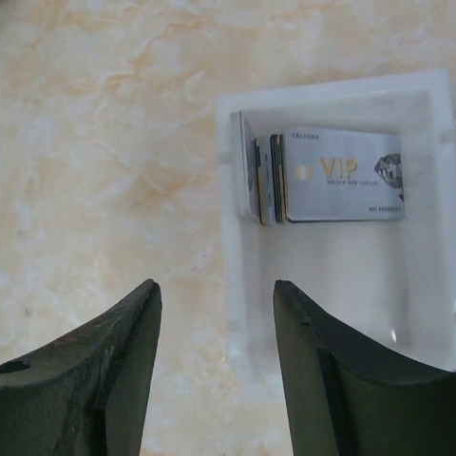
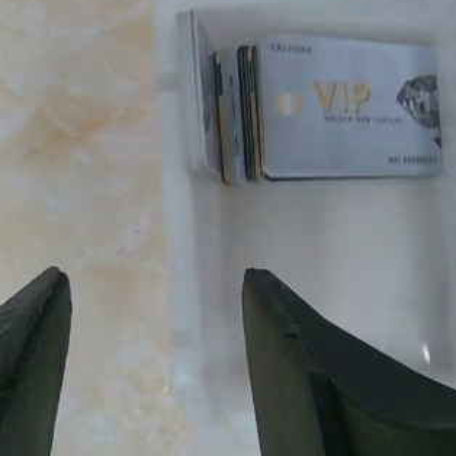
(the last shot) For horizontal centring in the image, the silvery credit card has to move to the left.
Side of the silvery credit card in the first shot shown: right.
